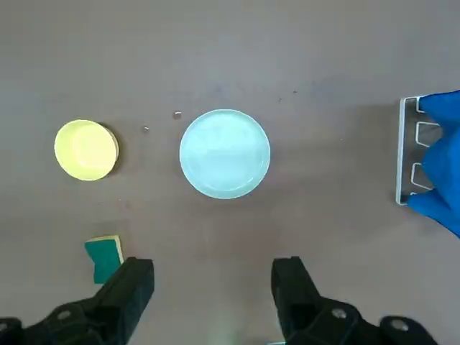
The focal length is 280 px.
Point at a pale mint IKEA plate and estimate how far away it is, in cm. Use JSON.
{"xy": [224, 151], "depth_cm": 57.7}
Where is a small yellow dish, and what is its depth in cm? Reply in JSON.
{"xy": [85, 145], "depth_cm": 56.7}
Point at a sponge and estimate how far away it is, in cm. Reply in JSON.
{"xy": [104, 248], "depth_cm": 59.4}
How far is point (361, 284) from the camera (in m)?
0.654
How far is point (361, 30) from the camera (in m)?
0.526
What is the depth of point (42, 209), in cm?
60.8
